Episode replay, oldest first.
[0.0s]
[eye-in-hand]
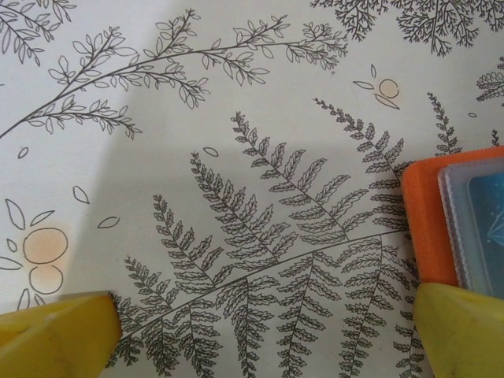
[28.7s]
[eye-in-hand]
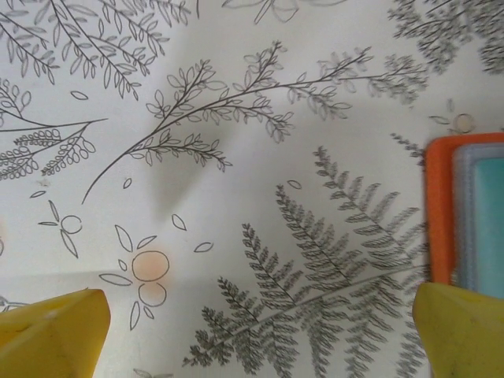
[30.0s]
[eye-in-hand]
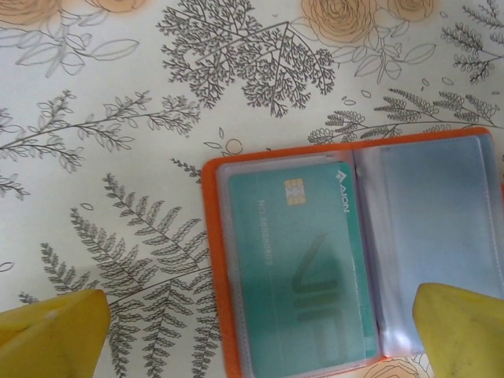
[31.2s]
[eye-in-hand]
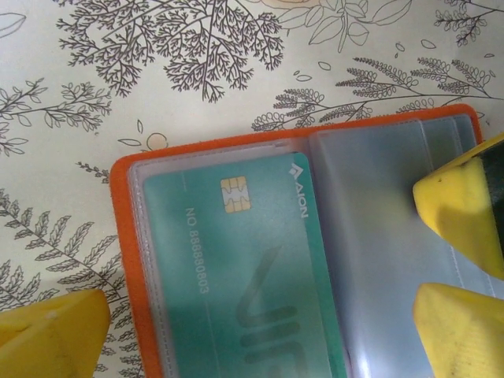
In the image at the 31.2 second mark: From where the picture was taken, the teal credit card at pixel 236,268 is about 4.0 inches away.
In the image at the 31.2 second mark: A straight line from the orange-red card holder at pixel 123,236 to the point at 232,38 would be 3.3 inches long.
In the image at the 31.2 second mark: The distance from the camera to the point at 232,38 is 4.6 inches.
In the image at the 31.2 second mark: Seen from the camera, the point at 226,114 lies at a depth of 4.6 inches.
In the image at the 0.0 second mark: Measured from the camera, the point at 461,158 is 3.8 inches away.
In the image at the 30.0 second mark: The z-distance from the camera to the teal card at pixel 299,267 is 5.1 inches.
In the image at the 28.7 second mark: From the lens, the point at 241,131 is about 4.3 inches away.
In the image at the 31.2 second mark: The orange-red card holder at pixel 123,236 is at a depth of 4.1 inches.
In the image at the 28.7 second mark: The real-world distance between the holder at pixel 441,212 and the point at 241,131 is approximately 3.1 inches.
